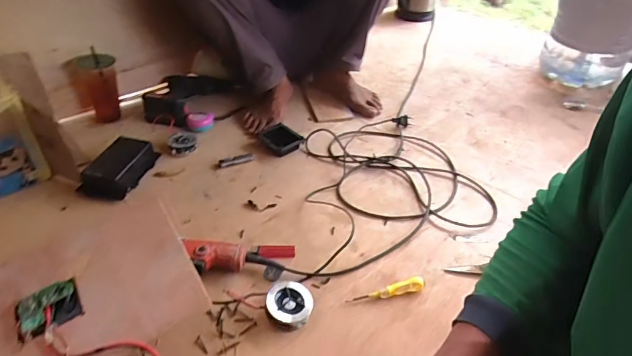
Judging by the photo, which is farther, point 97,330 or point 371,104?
point 371,104

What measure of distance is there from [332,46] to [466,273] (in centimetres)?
76.3

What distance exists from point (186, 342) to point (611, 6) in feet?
4.131

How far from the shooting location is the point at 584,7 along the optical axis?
108.4 centimetres

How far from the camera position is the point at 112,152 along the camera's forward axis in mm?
883

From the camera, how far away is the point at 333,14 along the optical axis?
121.3cm

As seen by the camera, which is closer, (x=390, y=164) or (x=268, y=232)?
(x=268, y=232)

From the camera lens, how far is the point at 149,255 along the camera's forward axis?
66.4 cm

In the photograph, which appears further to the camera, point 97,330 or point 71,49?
point 71,49

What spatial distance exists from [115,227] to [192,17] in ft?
1.821

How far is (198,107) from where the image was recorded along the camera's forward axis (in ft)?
3.933

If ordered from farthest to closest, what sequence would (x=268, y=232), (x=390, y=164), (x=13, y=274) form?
(x=390, y=164)
(x=268, y=232)
(x=13, y=274)

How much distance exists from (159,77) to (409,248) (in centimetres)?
82.3

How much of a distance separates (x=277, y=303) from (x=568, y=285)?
0.414m

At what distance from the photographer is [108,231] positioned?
0.717m

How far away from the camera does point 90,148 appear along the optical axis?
3.397 feet

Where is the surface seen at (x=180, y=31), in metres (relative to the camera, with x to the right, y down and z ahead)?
(-0.353, -0.381, 1.091)

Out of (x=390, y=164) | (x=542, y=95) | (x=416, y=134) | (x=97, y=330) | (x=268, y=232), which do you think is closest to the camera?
(x=97, y=330)

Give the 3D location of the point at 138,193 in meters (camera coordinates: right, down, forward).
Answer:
(-0.360, 0.030, 0.848)

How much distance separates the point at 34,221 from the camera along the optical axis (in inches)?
29.54

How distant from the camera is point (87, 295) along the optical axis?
59.6 cm

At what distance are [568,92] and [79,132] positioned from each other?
4.570ft

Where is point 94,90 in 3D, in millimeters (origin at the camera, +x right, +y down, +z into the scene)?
(-533, -210, 1006)
